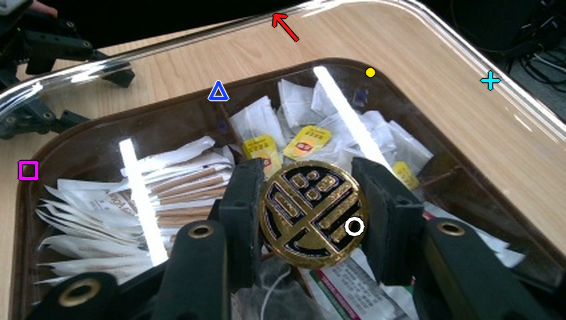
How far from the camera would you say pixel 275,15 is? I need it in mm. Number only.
395
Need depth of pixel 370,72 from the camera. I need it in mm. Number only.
236
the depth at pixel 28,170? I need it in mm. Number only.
169
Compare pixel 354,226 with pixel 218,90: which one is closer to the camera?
pixel 354,226
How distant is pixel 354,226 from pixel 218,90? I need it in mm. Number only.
166
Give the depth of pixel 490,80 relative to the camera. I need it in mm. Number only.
331
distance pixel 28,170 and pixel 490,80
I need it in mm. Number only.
432
